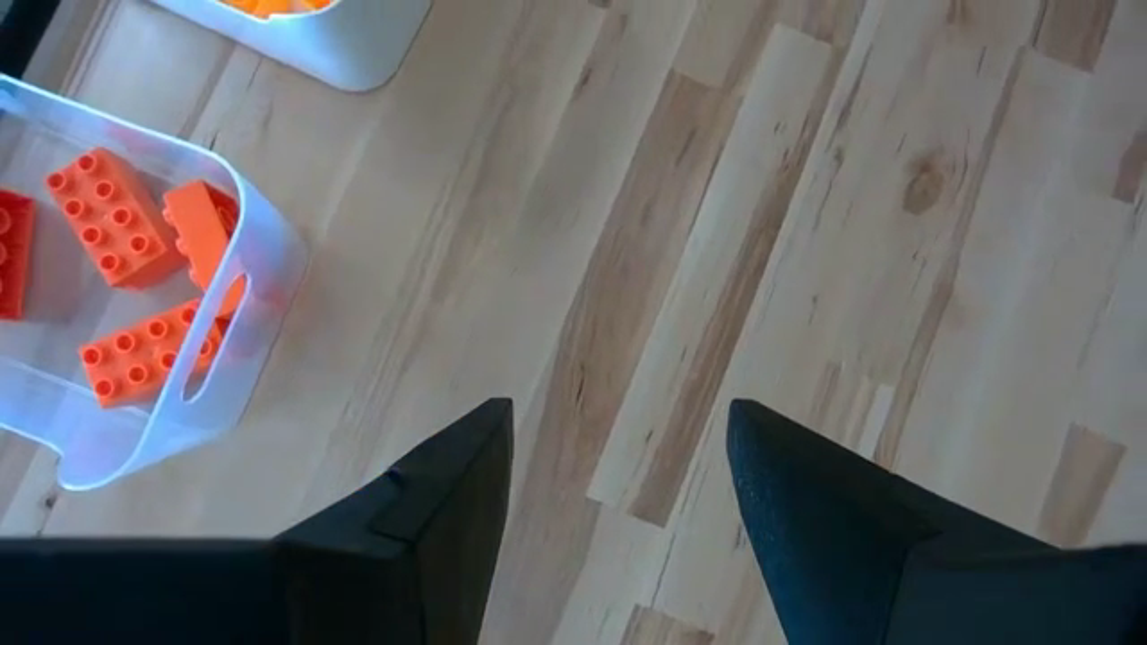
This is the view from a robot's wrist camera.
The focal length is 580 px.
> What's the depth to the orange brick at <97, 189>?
27.3 cm
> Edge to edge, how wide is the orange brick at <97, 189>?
3.7 cm
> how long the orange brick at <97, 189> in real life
6.6 cm
